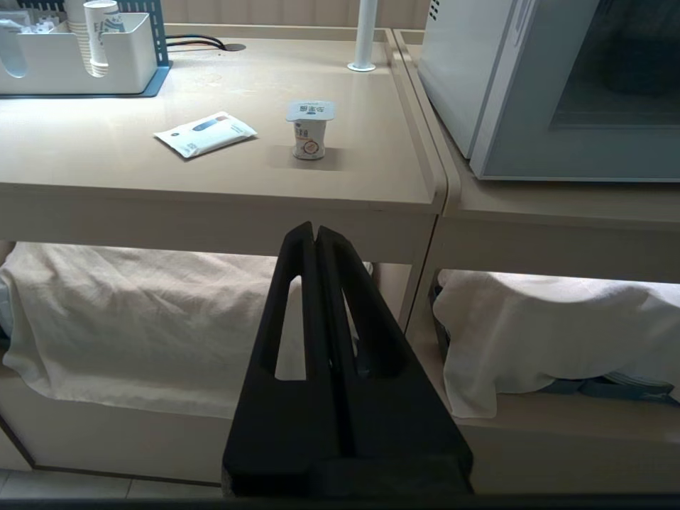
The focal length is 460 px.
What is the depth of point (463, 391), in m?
0.903
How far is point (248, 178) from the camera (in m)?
0.600
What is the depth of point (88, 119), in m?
0.739
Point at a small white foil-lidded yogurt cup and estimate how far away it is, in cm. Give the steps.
Position in the image: (311, 113)
Edges: (310, 101), (310, 159)
Size in pixels = 159 - 101 = 58 px
Real size ≈ 7.7 cm
Distance from the camera = focal length × real size / size in pixels = 460 × 7.7 / 58 = 61.1 cm
